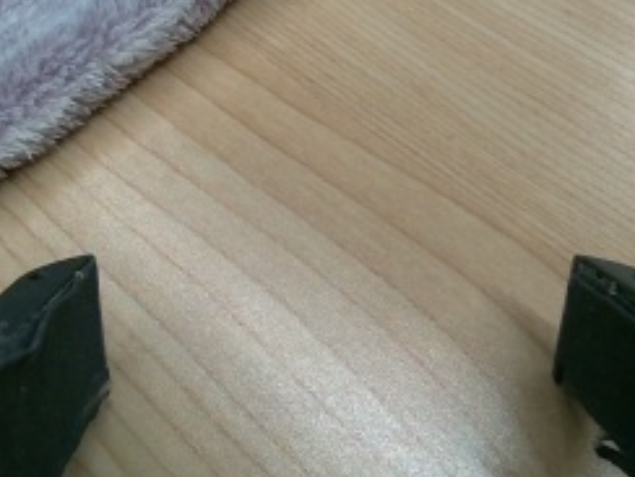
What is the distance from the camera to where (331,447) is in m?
0.096

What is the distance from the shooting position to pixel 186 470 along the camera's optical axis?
3.64 inches

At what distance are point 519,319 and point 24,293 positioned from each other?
0.086 meters

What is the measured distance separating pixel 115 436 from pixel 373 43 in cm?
10.9

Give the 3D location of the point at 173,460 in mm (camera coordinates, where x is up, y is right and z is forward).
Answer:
(-37, -24, 93)

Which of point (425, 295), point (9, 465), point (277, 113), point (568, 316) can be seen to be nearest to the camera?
point (9, 465)

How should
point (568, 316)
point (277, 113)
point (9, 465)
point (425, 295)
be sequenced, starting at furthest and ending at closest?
1. point (277, 113)
2. point (425, 295)
3. point (568, 316)
4. point (9, 465)

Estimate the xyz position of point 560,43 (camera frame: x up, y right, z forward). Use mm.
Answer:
(49, 61, 148)

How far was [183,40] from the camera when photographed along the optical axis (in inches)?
5.29

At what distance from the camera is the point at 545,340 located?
0.108 metres

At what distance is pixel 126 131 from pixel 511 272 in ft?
0.291

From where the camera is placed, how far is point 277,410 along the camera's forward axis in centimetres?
9.8

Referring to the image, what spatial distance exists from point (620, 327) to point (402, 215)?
2.02 inches

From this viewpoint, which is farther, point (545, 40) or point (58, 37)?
point (545, 40)

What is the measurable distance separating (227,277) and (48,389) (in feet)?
0.153

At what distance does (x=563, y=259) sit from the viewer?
117 millimetres

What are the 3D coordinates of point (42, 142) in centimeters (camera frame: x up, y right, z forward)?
(2.1, -6.0, 11.9)

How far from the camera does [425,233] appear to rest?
118 millimetres

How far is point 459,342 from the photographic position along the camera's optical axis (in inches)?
4.20

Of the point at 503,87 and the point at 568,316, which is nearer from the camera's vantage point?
the point at 568,316

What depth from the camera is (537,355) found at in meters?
0.106

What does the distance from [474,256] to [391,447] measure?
1.65 inches
